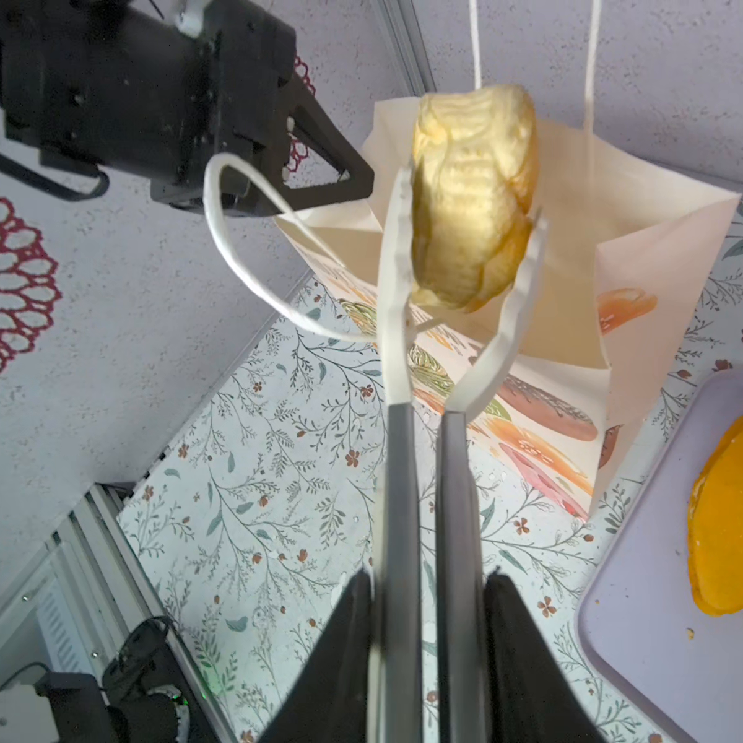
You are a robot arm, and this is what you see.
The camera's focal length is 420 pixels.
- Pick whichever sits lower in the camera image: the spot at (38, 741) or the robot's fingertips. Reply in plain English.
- The spot at (38, 741) is lower in the camera image.
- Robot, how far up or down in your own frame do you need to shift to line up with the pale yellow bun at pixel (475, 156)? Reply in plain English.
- Should be 8.2 cm up.
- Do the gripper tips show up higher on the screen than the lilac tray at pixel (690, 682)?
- Yes.
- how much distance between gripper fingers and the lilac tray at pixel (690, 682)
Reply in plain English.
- I'd put it at 33.2 cm.
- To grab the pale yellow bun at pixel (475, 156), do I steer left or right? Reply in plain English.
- Right, I think.
